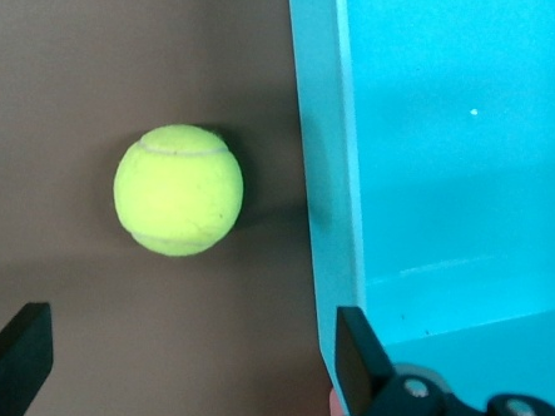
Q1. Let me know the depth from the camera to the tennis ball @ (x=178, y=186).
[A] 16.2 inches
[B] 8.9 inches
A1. B

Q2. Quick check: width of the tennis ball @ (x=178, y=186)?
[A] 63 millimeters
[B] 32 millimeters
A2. A

